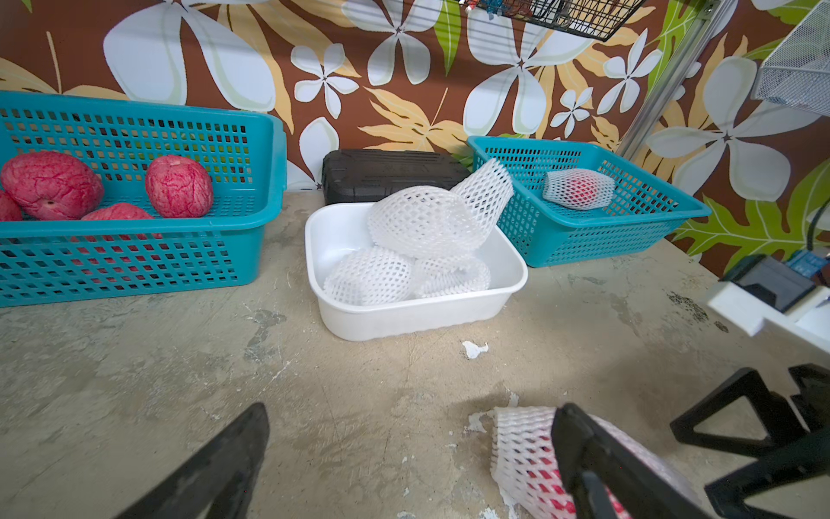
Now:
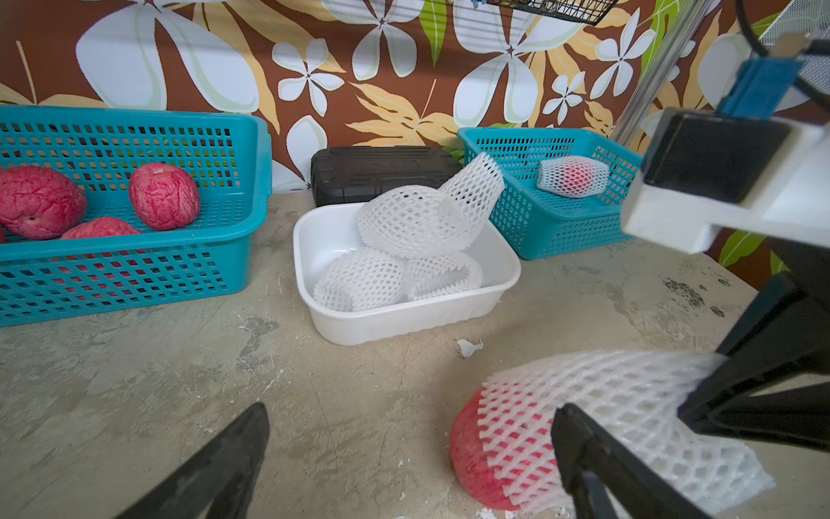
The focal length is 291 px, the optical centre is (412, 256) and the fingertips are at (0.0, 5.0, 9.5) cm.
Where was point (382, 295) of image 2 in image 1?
[391, 292]
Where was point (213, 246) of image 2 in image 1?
[228, 235]
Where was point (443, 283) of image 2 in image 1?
[452, 282]
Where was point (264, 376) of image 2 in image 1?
[271, 367]
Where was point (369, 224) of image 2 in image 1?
[380, 222]
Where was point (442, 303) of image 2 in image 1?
[450, 302]
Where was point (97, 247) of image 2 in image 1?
[116, 229]
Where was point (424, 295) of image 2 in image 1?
[433, 293]
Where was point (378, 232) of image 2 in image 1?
[388, 231]
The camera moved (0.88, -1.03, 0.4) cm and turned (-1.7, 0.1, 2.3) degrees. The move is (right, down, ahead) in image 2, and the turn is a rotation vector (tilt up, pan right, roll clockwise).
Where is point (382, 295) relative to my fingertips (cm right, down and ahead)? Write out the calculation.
In image 1: (391, 292)
Lens distortion: small
Corrected for the turn = (391, 292) rotated by (1.7, -0.1, -2.3) degrees = (392, 284)
Disparity in y = 284 − 295 = -11 px
Pixels from centre = 284 − 256 = 28 px
Depth = (focal length × move down − pixels from centre × move ahead) / disparity = (291 × (-1.03) − 28 × 0.4) / (-11) = (-299.73 − 11.2) / (-11) = -310.93 / (-11) = 28.3 cm
Right of the camera ≈ -2.9 cm
Down from the camera ≈ 3.6 cm
Offset = (right, down, depth) − fingertips = (-2.9, 3.6, 28.3) − (0.0, 5.0, 9.5) = (-2.9, -1.4, 18.8) cm
Between the fingers? no
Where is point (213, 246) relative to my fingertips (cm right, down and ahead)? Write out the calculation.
In image 1: (228, 235)
Lens distortion: small
Corrected for the turn = (228, 235) rotated by (1.7, -0.1, -2.3) degrees = (226, 234)
Disparity in x = 226 − 213 = 13 px
Pixels from centre = 226 − 412 = -186 px
Depth = (focal length × move right − pixels from centre × move ahead) / disparity = (291 × 0.88 − (-186) × 0.4) / 13 = (256.08 − (-74.4)) / 13 = 330.48 / 13 = 25.4 cm
Right of the camera = (x − centre x) × depth / focal length = (213 − 412) × 25.4 / 291 = -17.4 cm
Down from the camera = (y − centre y) × depth / focal length = (246 − 256) × 25.4 / 291 = -0.9 cm
Offset = (right, down, depth) − fingertips = (-17.4, -0.9, 25.4) − (0.0, 5.0, 9.5) = (-17.4, -5.9, 15.9) cm
Between the fingers? no
